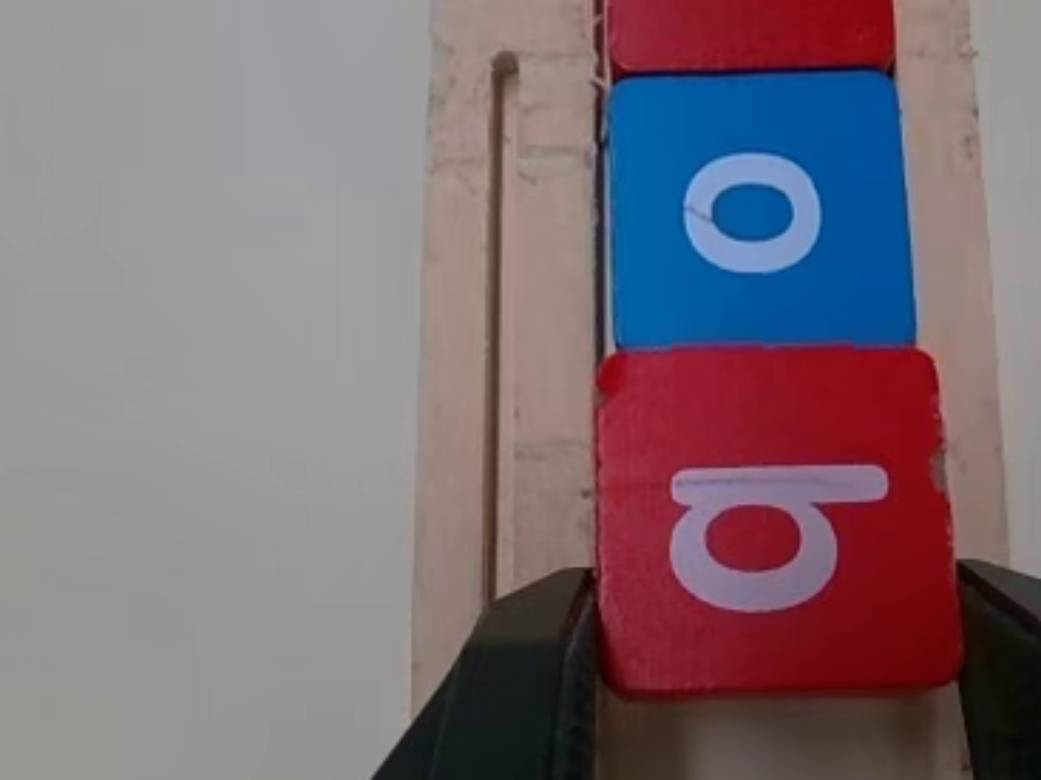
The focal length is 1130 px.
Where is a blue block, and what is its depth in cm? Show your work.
Position in the image: (758, 185)
Opposite edges: (610, 211), (905, 208)
Span in the image = √((905 - 610)² + (211 - 208)²) = 295 px
Actual span ≈ 2.8 cm
Depth = focal length × actual span / span in the image = 1130 × 2.8 / 295 = 10.7 cm
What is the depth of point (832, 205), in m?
0.11
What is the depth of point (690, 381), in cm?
9.7
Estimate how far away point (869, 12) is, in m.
0.11
